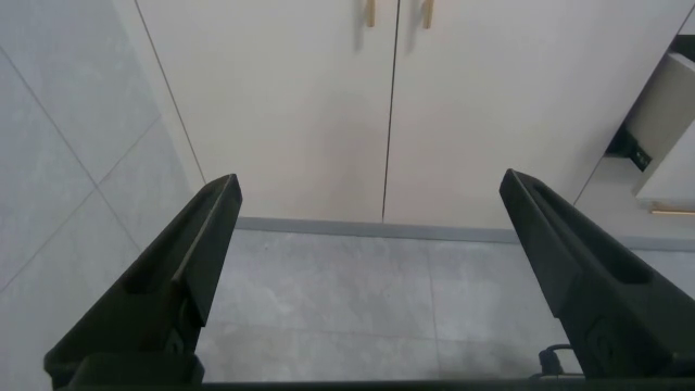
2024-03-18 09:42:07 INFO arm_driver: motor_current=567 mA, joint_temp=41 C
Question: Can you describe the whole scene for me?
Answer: The view looks past two black gripper fingers toward a pair of closed, off-white cabinet doors with gold-coloured handles. The floor is covered in grey tiles, and there is a grey tiled surface on the left. On the right is part of a pale open compartment or drawer, with a dark cable near the bottom.

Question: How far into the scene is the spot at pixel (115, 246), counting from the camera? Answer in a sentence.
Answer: From the viewpoint of this photo, the spot at pixel (115, 246) is 57.9 cm away.

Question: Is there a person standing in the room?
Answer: No, nobody is visible in the photo.

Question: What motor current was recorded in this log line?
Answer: 567 mA

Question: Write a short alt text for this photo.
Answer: Two black gripper fingers in front of pale cabinet doors and a grey tiled floor.

